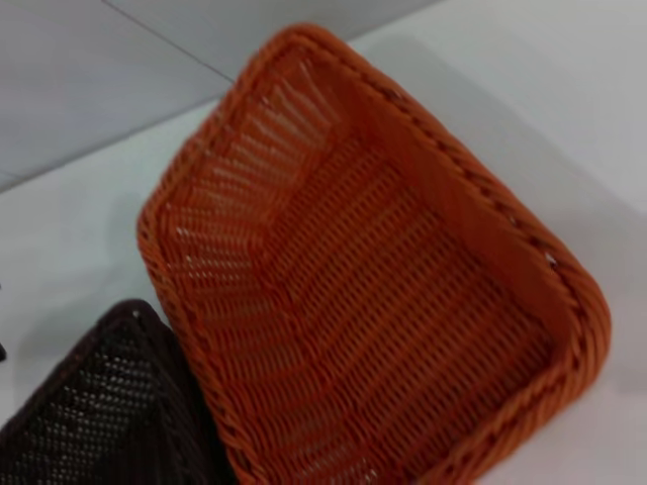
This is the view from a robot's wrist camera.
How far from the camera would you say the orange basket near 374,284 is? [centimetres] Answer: About 41.0 centimetres
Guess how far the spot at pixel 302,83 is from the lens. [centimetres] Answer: About 41.5 centimetres
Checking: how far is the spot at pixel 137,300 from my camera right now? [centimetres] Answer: About 39.7 centimetres
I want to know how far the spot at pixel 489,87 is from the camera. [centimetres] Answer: About 41.0 centimetres
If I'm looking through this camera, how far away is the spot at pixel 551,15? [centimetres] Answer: About 40.0 centimetres
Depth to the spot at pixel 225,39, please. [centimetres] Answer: About 47.5 centimetres
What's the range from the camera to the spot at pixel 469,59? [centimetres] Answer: About 42.4 centimetres
